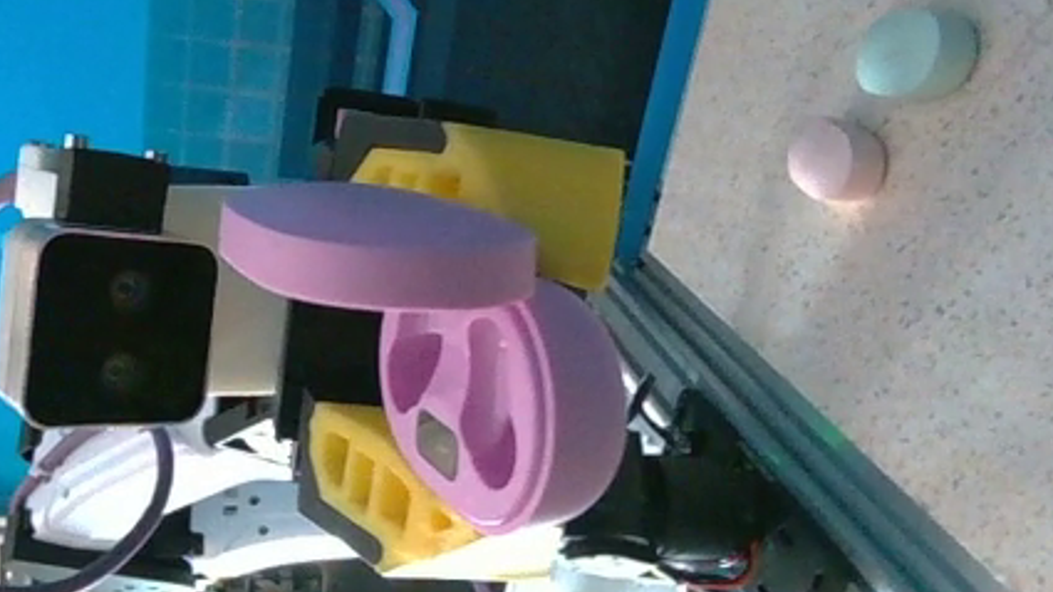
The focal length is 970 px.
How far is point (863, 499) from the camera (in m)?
0.498
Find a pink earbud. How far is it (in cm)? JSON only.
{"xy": [836, 159], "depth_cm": 50.4}
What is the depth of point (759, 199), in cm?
61.8
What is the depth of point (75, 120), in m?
0.765
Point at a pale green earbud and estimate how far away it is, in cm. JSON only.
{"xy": [913, 53], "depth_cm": 45.2}
